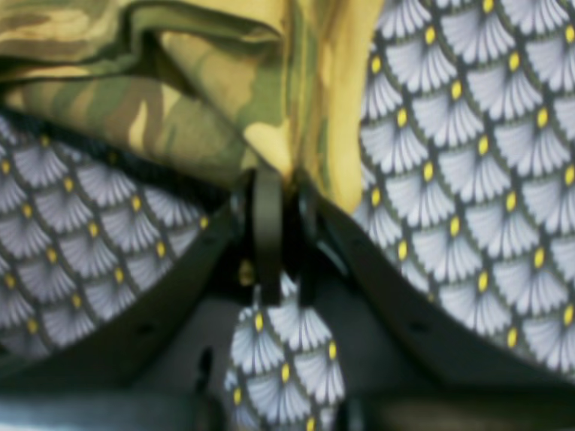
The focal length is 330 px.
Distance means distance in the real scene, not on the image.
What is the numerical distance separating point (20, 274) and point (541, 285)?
0.856ft

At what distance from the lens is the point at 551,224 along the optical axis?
0.147 m

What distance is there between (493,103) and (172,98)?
14.6 cm

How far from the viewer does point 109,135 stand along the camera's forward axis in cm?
15.4

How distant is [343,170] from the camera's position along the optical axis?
5.08 inches

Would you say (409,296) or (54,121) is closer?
(409,296)

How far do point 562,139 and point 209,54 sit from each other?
0.519ft

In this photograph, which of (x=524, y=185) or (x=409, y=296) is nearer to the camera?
(x=409, y=296)

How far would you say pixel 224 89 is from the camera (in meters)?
0.131

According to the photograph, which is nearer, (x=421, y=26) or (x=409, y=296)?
(x=409, y=296)

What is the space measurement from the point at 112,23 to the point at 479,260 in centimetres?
19.5

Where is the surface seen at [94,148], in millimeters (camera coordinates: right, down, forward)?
(-101, -35, 170)

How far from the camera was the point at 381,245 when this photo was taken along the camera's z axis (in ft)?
0.512

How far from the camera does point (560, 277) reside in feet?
0.482

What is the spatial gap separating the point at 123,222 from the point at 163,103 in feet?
0.215

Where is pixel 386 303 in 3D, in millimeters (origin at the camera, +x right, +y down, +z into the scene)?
(19, 17, 63)

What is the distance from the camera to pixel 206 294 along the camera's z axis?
0.222ft

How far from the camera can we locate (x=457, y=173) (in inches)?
5.96

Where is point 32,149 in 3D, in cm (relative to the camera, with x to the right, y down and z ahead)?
(-13.6, -3.5, 17.3)

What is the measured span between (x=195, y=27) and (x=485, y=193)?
0.146 metres

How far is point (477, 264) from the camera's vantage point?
5.96 inches
